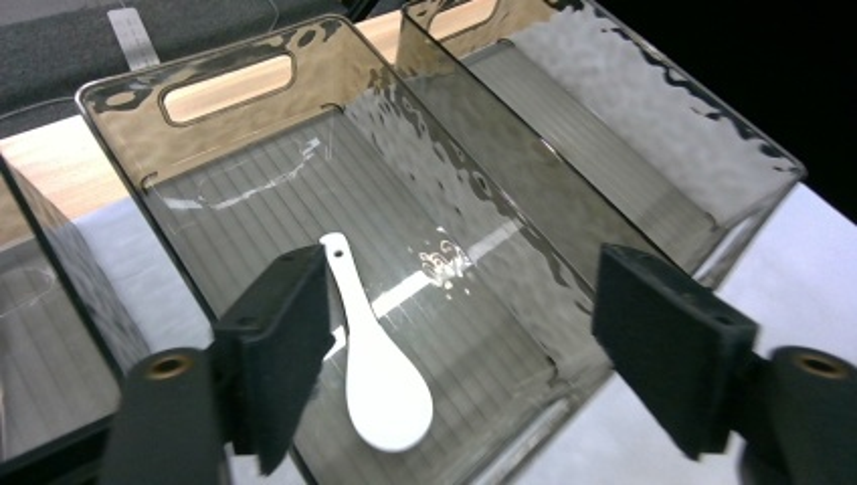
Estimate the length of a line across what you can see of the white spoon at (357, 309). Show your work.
Real size ≈ 13.4 cm
Edges: (332, 232), (404, 449)
Size in the image = √((404 - 332)² + (449 - 232)²) = 229 px
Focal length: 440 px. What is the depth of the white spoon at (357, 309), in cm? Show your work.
Depth = focal length × real size / size in the image = 440 × 13.4 / 229 = 25.7 cm
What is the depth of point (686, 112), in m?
0.336
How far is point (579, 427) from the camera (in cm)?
26.0
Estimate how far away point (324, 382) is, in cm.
24.1
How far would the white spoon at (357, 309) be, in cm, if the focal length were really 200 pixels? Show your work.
Depth = focal length × real size / size in the image = 200 × 13.4 / 229 = 11.7 cm
